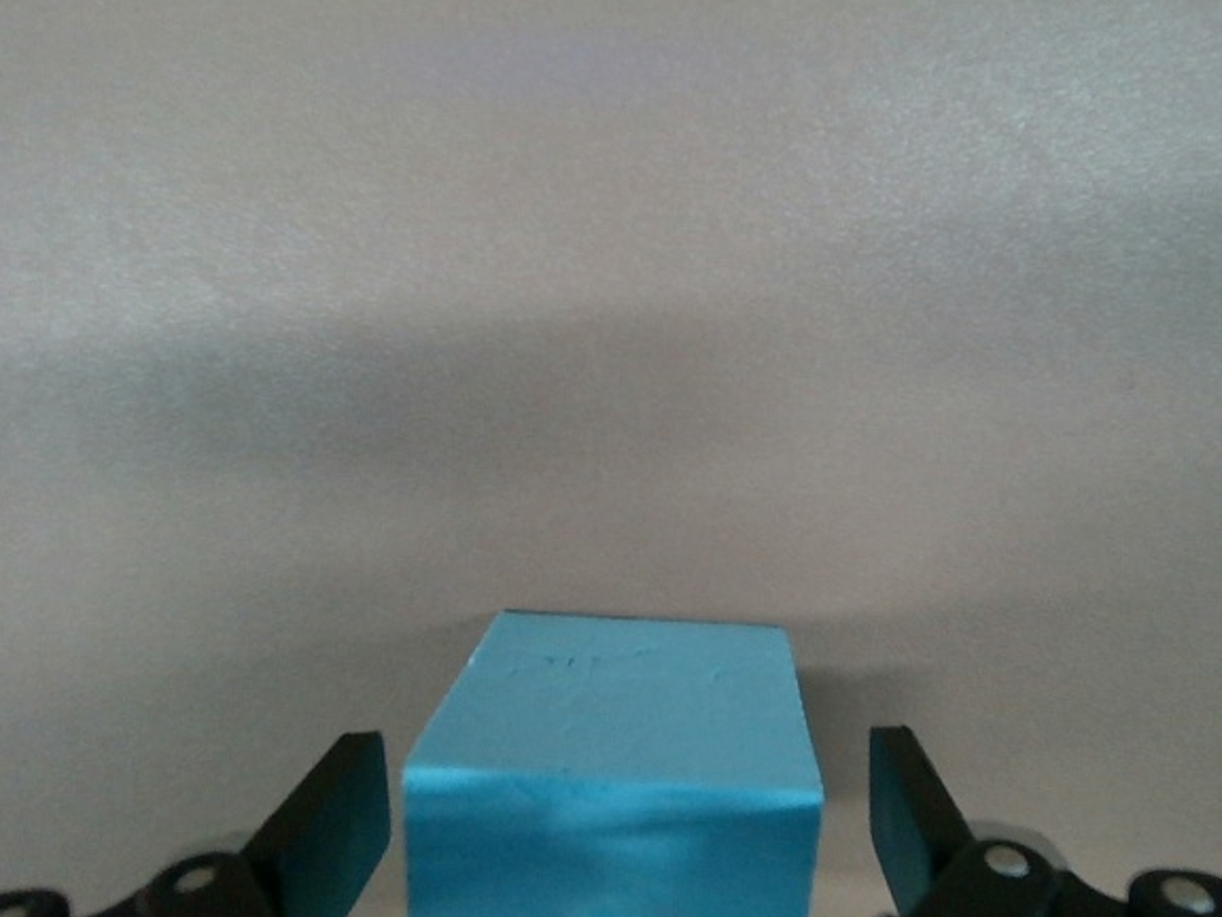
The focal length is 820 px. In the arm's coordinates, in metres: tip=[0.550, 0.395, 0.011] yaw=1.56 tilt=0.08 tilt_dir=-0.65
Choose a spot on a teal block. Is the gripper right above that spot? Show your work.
Teal block: at (616, 799)
Spot straight below the gripper: (629, 739)
Gap right in the picture ≈ 0.003 m
Gap up in the picture ≈ 0.016 m, ignoring height (the point only appears below the landing spot because of the viewpoint)
Picture right, in the arm's axes = (cos(yaw), sin(yaw)) = (cos(1.56), sin(1.56)) = (0.011, 1.000)
Picture up, in the arm's axes = (-sin(yaw), cos(yaw)) = (-1.000, 0.011)
Move = gap right × picture right + gap up × picture up = 0.003 × (0.011, 1.000) + 0.016 × (-1.000, 0.011) = (-0.016, 0.003) m
New position = tip + move = (0.550, 0.395) + (-0.016, 0.003) = (0.534, 0.398) m
Length of the move = √((-0.016)² + 0.003²) = 0.016 m
Lined up (within 0.02 m)? 0.016 < 0.02, so yes
